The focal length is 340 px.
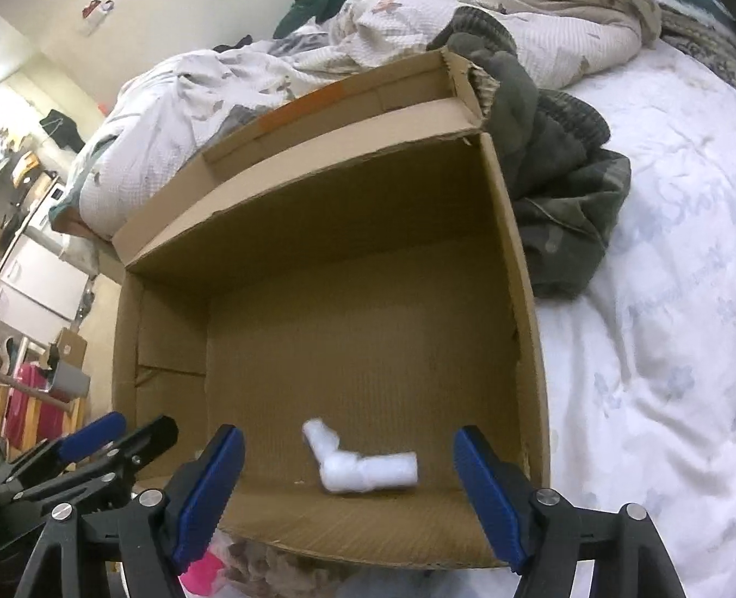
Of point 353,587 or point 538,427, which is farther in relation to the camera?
point 353,587

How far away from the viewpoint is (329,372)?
0.244 m

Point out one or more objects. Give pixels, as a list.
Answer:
- white flowery sheet [669,347]

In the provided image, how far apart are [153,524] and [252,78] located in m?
0.796

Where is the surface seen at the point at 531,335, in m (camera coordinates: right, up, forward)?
(0.058, -0.011, 0.108)

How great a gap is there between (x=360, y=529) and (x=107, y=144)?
795 mm

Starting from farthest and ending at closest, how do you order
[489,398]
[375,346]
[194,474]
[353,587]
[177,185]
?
1. [177,185]
2. [375,346]
3. [489,398]
4. [353,587]
5. [194,474]

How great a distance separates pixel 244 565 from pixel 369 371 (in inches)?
7.49

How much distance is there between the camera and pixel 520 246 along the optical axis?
0.118 meters

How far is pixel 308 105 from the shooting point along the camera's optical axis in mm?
297

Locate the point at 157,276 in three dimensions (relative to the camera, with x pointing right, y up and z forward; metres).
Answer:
(-0.181, 0.025, 0.249)

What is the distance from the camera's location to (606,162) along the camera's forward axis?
0.624ft

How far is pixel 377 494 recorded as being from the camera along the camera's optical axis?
19.4cm

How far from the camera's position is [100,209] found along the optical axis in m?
0.411

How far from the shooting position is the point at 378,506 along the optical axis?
171 mm

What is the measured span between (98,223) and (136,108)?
41.3 cm

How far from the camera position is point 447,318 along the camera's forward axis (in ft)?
0.728

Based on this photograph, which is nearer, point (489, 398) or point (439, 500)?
point (439, 500)
